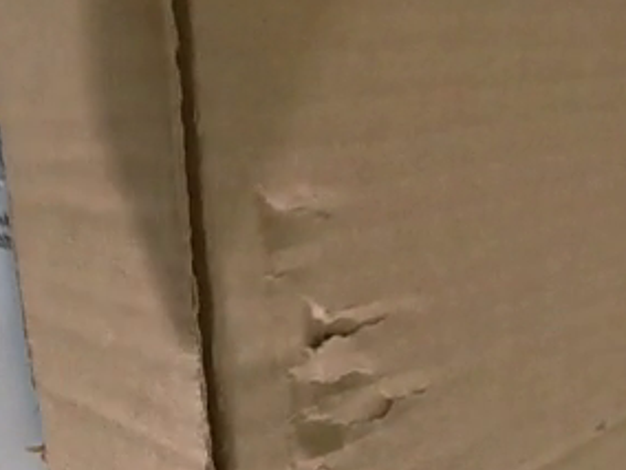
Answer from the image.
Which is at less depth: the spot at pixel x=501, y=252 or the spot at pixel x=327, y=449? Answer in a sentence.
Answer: In the comparison between the spot at pixel x=501, y=252 and the spot at pixel x=327, y=449, the closer to the camera is the spot at pixel x=327, y=449.
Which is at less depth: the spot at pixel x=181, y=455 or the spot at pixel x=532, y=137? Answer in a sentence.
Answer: In the comparison between the spot at pixel x=181, y=455 and the spot at pixel x=532, y=137, the closer to the camera is the spot at pixel x=181, y=455.
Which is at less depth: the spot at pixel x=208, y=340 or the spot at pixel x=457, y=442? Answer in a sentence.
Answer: In the comparison between the spot at pixel x=208, y=340 and the spot at pixel x=457, y=442, the closer to the camera is the spot at pixel x=208, y=340.
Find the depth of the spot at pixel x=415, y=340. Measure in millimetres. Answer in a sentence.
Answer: From where the picture was taken, the spot at pixel x=415, y=340 is about 137 millimetres away.
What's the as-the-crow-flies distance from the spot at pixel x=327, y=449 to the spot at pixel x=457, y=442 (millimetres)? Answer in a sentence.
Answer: The distance separating the spot at pixel x=327, y=449 and the spot at pixel x=457, y=442 is roughly 31 millimetres.
